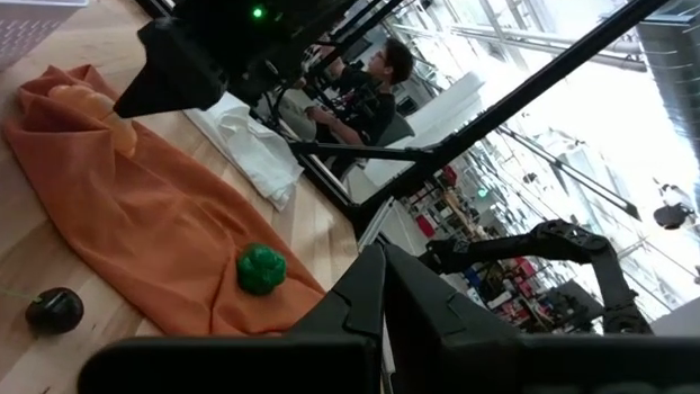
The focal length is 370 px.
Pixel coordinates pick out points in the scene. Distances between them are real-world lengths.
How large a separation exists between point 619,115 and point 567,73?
10.925 feet

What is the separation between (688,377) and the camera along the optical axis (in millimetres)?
35

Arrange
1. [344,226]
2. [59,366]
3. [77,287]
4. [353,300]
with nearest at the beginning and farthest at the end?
[353,300], [59,366], [77,287], [344,226]

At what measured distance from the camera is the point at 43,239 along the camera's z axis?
0.235 metres

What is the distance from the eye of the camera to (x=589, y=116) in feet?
12.033

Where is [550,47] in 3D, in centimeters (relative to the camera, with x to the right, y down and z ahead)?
(198.8, -147.4, 355.7)

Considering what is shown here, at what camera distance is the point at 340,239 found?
74.5 cm

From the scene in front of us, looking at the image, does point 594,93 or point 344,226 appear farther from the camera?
point 594,93

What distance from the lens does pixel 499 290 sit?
4.015m

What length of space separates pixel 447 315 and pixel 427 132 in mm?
4178

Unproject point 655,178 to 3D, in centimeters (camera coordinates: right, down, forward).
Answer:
(282.2, -17.0, 328.5)

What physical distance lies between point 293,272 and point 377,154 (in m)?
0.455

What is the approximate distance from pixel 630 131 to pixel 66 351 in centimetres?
414.7

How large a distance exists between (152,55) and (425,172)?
0.690 m

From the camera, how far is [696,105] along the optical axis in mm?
2263

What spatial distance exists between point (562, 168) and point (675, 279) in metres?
1.511

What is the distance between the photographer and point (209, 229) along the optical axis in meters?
0.370

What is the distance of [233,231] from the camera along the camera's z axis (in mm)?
415

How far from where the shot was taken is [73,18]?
439 millimetres

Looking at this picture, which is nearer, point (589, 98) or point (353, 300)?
point (353, 300)

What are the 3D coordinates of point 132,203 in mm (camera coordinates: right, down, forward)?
(-181, 5, 305)

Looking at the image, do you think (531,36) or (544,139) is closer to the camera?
(531,36)

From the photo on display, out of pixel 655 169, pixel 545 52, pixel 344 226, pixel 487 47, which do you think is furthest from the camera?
pixel 487 47
